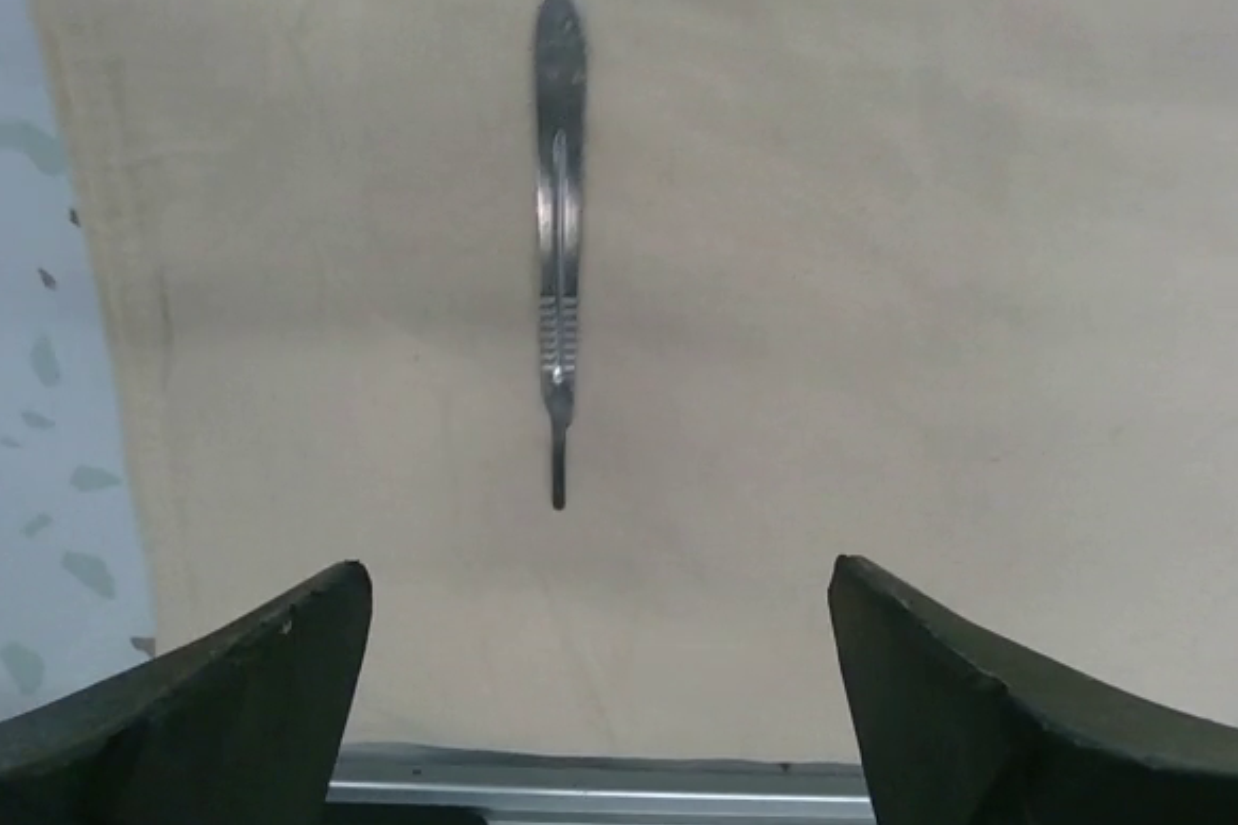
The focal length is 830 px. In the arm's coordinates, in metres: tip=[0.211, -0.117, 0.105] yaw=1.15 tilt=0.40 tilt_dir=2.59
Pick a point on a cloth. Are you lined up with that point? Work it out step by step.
Cloth: at (947, 271)
Where the gripper would land: (595, 380)
Gap right in the picture ≈ 0.094 m
Gap up in the picture ≈ 0.030 m
Picture right, in the arm's axes = (cos(yaw), sin(yaw)) = (cos(1.15), sin(1.15)) = (0.408, 0.913)
Picture up, in the arm's axes = (-sin(yaw), cos(yaw)) = (-0.913, 0.408)
Move = gap right × picture right + gap up × picture up = 0.094 × (0.408, 0.913) + 0.030 × (-0.913, 0.408) = (0.011, 0.098) m
Goal = tip + move = (0.211, -0.117) + (0.011, 0.098) = (0.222, -0.019) m
Length of the move = √(0.011² + 0.098²) = 0.099 m
Lined up (within 0.02 m)? 0.099 ≥ 0.02, so no
